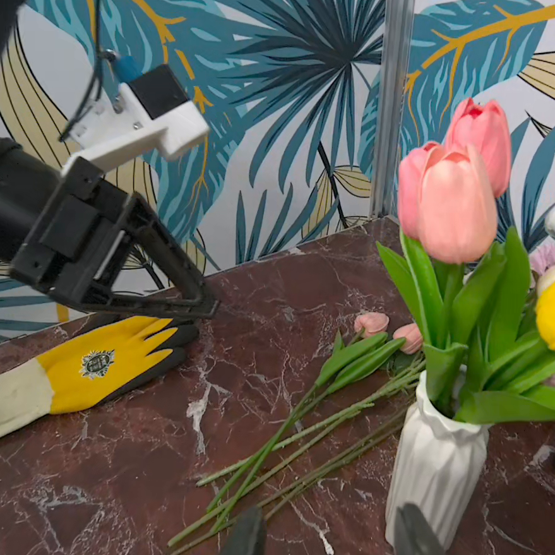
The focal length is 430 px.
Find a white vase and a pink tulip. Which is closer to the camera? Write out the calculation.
White vase: at (441, 450), depth ≈ 27.8 cm
Pink tulip: at (458, 213), depth ≈ 17.3 cm
Compare the depths: 17.3 < 27.8
Closer to the camera: pink tulip
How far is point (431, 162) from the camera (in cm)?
17.5
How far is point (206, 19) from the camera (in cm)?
56.1
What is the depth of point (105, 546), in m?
0.377
